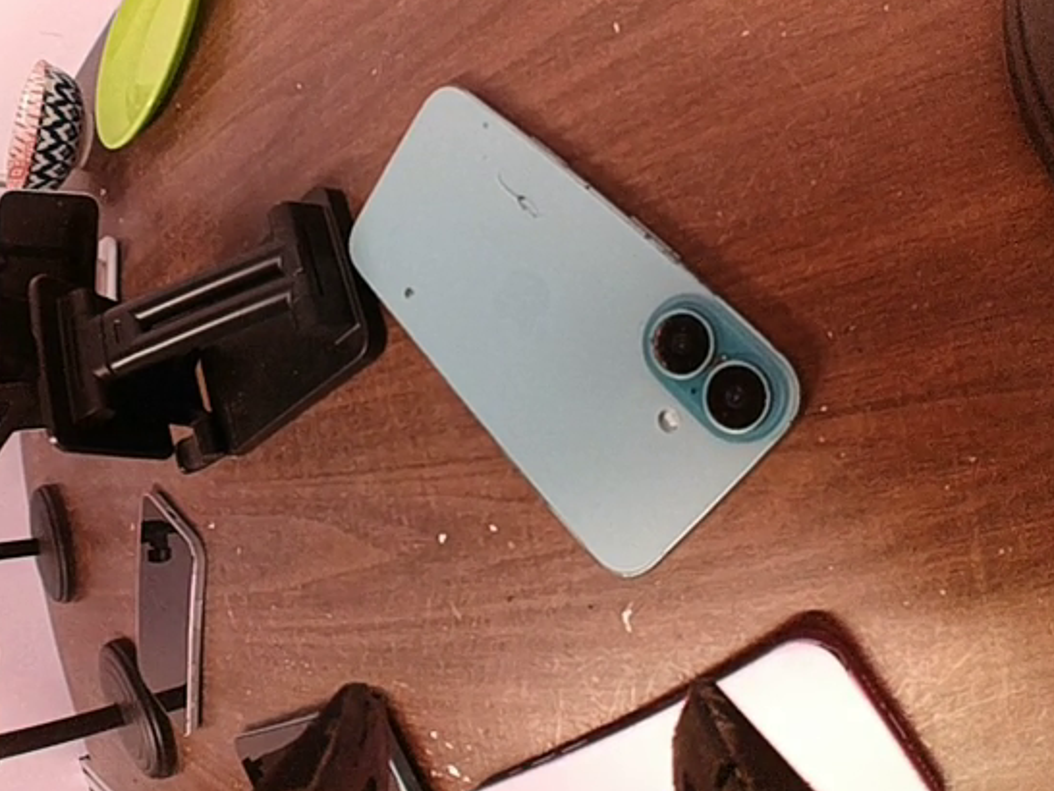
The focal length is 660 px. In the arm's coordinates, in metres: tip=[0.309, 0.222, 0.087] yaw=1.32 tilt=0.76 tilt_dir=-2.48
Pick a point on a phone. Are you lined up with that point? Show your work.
Phone: at (616, 379)
Going straight down, the gripper lands at: (710, 585)
Gap right in the picture: about -0.022 m
Gap up in the picture: about 0.052 m
Picture right, in the arm's axes = (cos(yaw), sin(yaw)) = (cos(1.32), sin(1.32)) = (0.248, 0.969)
Picture up, in the arm's axes = (-sin(yaw), cos(yaw)) = (-0.969, 0.248)
Move = gap right * picture right + gap up * picture up = -0.022 * (0.248, 0.969) + 0.052 * (-0.969, 0.248) = (-0.056, -0.008) m
Goal = tip + move = (0.309, 0.222) + (-0.056, -0.008) = (0.253, 0.214) m
Distance to move = sqrt((-0.056)^2 + (-0.008)^2) = 0.057 m
Lined up (within 0.02 m)? 0.057 >= 0.02, so no
